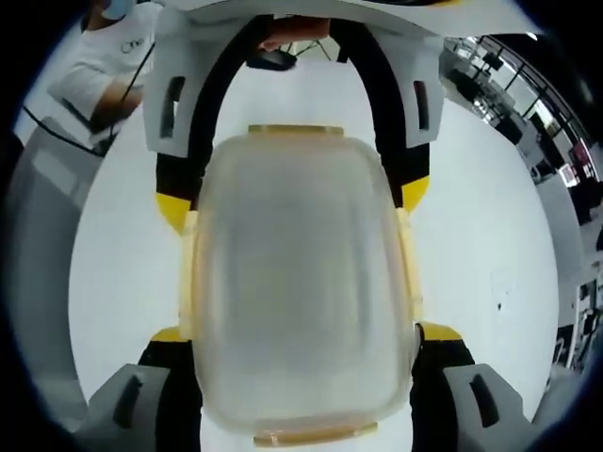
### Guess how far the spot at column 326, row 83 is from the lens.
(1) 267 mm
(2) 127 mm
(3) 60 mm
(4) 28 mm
1

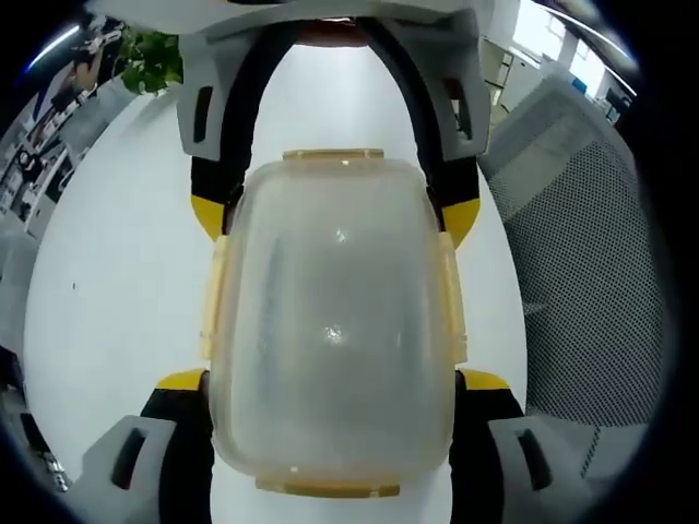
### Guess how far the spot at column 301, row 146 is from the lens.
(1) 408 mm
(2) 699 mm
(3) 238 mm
3

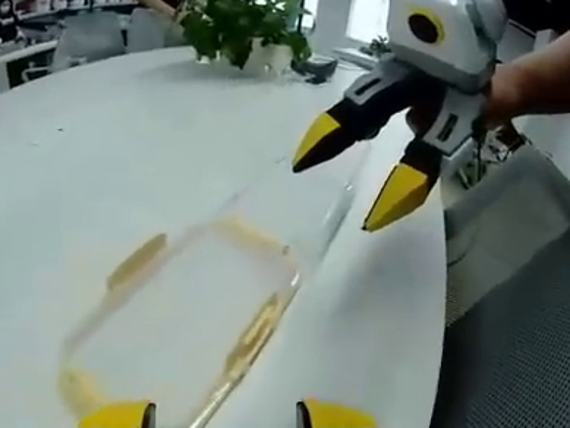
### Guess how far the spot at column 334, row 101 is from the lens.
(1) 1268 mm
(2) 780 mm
2

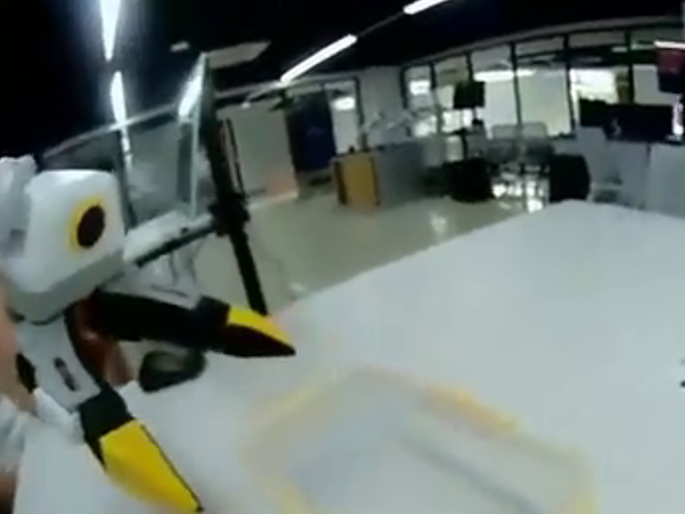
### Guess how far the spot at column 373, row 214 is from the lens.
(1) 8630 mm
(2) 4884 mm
2

